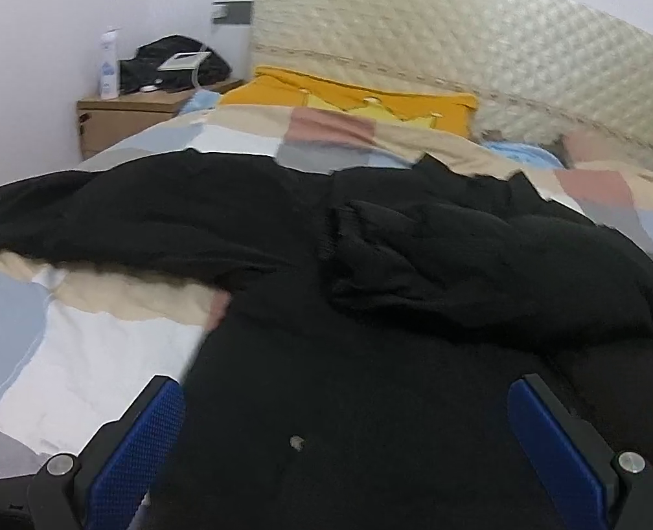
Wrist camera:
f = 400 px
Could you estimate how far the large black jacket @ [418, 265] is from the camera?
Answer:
352 millimetres
